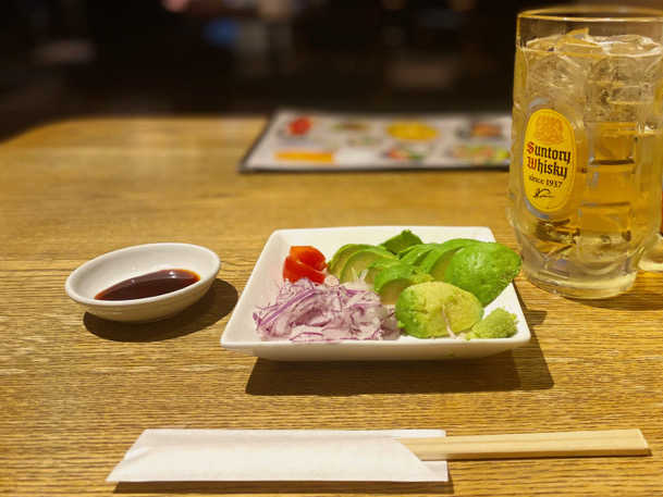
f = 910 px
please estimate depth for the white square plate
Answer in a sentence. The white square plate is at a depth of 15.0 inches.
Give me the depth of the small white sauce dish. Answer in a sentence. Measured from the camera, the small white sauce dish is 18.7 inches away.
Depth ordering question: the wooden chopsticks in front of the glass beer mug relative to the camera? Yes.
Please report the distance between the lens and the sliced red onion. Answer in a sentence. The sliced red onion has a depth from the camera of 15.6 inches.
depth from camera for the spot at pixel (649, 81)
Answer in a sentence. The spot at pixel (649, 81) appears at a camera distance of 16.7 inches.
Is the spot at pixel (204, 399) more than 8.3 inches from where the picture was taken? Yes.
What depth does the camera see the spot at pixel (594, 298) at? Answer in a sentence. From the viewpoint of this photo, the spot at pixel (594, 298) is 18.1 inches away.
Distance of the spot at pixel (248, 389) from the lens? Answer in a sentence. The spot at pixel (248, 389) lies at roughly 15.2 inches from the camera.
